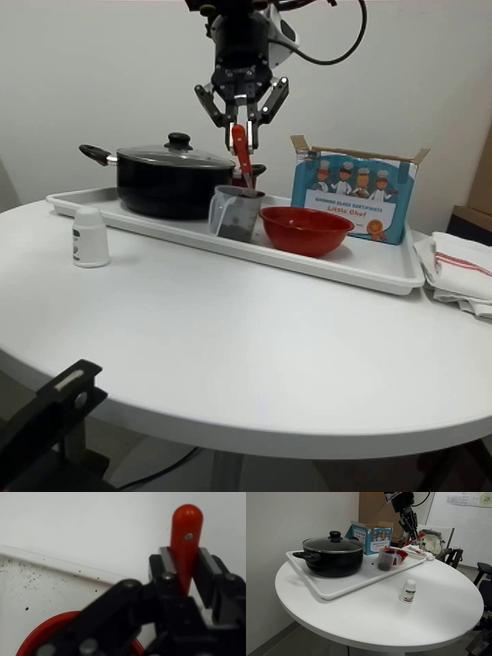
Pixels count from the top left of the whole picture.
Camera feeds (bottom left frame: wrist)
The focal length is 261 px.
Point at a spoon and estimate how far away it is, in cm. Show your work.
Pixel: (187, 525)
Edge pixels: (170, 546), (197, 550)
Span in the image = √((197 - 170)² + (550 - 546)²) = 27 px
True span ≈ 1.7 cm
Distance = focal length × true span / span in the image = 261 × 1.7 / 27 = 16.4 cm
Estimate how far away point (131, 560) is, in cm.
34.0
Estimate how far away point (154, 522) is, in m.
0.343
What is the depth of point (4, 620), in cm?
35.5
